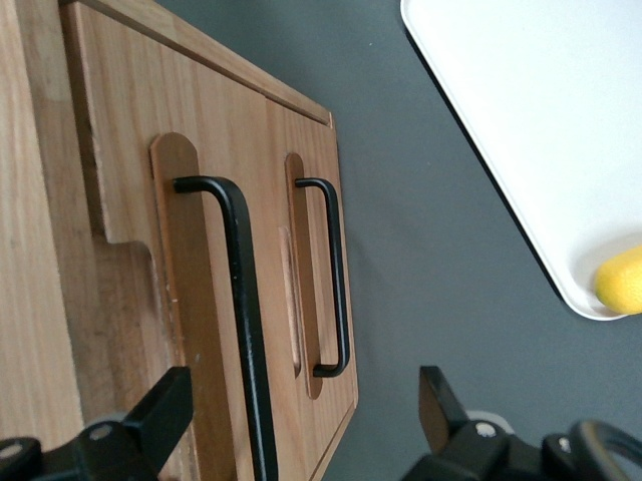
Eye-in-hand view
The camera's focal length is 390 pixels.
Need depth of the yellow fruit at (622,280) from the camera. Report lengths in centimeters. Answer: 32.1
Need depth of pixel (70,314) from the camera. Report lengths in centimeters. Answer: 13.2
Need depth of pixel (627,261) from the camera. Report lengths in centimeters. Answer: 32.5
